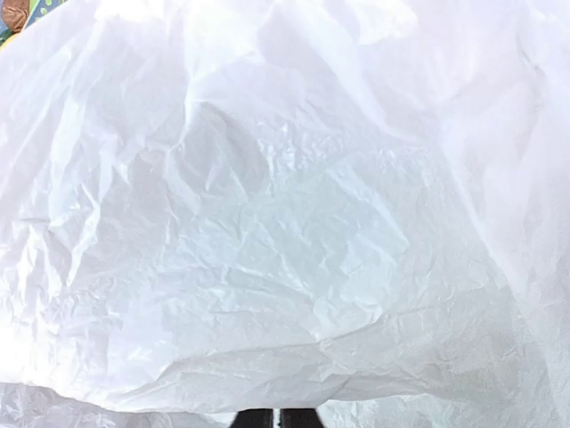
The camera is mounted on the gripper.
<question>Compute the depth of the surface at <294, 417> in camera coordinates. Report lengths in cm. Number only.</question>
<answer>6.0</answer>
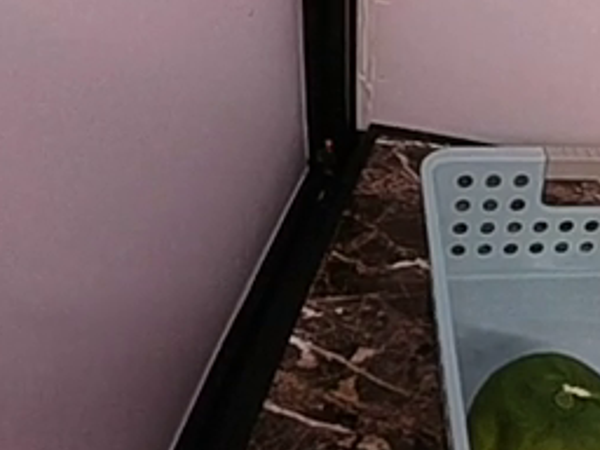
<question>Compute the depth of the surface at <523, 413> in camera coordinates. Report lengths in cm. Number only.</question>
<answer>31.7</answer>
